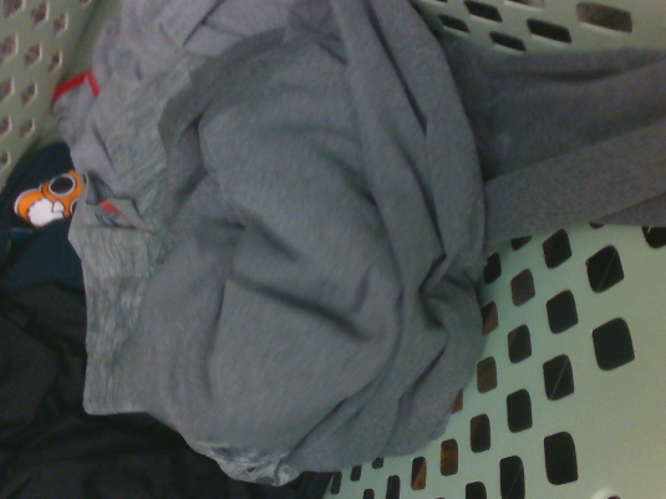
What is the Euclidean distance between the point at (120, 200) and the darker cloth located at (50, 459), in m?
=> 0.189 meters
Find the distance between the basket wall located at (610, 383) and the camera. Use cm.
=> 34.4 centimeters
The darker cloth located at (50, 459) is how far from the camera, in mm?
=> 536 millimeters
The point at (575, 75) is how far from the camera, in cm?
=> 38.6 centimeters
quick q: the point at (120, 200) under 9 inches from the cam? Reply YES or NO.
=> NO
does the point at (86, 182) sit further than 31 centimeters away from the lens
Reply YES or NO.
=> YES
